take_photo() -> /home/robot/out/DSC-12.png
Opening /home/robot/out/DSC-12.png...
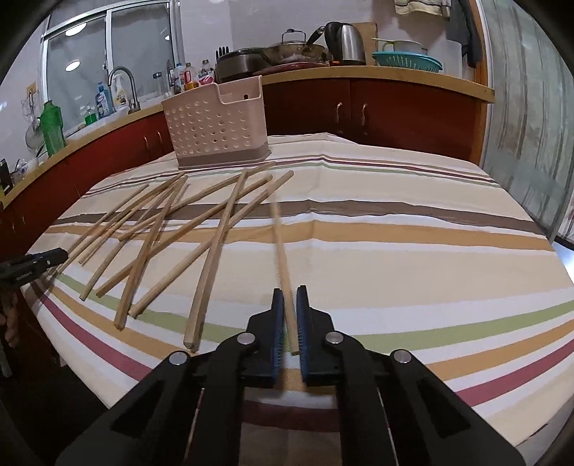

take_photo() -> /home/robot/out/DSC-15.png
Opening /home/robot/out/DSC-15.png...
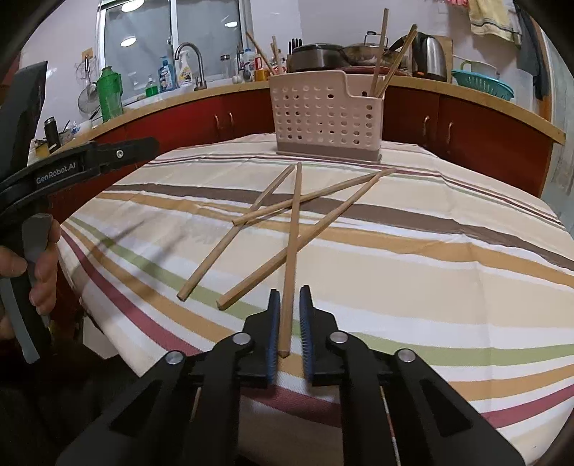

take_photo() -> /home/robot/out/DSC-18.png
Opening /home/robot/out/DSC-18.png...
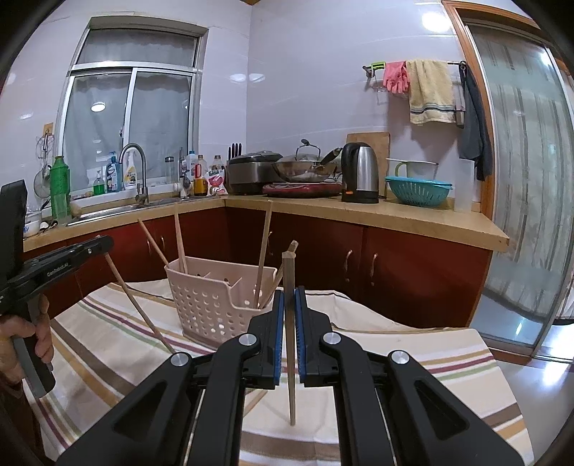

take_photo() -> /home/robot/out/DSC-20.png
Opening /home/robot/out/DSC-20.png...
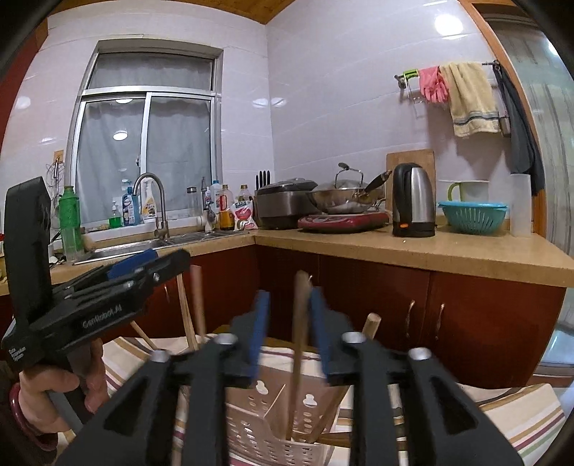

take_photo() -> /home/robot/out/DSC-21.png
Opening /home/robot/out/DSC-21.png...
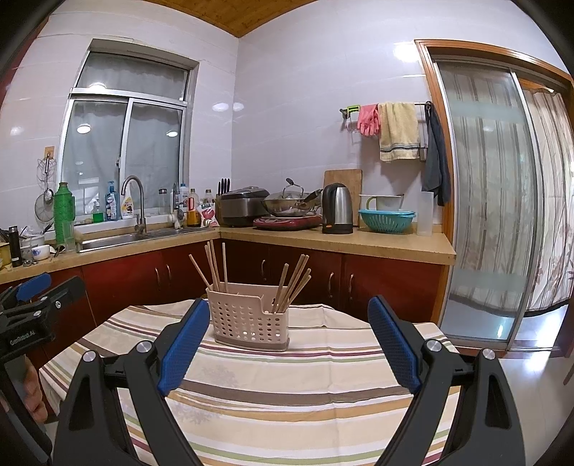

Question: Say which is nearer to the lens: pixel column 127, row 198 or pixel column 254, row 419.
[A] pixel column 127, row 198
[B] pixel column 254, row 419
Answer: B

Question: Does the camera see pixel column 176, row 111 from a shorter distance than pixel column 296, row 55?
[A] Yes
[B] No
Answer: B

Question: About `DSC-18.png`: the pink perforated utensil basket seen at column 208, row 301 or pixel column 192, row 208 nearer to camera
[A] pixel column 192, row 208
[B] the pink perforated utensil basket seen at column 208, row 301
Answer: B

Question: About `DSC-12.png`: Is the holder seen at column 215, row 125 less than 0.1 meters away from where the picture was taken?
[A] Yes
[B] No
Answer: B

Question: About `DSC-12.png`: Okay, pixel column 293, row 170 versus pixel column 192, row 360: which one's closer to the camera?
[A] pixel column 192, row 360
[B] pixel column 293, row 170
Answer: A

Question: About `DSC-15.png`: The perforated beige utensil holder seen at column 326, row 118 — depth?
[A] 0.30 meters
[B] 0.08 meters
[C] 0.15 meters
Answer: A

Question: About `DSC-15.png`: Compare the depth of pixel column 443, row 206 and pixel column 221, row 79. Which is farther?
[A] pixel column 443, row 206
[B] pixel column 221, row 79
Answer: B

